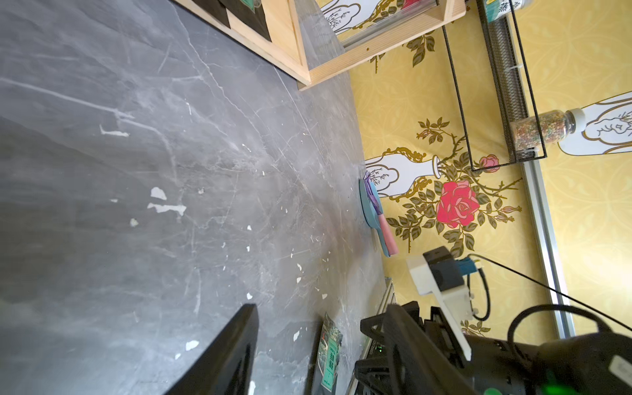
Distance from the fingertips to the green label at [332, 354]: 244 millimetres.
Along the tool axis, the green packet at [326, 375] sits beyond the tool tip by 82 millimetres.
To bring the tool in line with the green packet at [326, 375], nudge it right.
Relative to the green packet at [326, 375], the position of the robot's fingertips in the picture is higher.
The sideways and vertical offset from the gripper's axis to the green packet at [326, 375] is 10 millimetres right and 219 millimetres down.
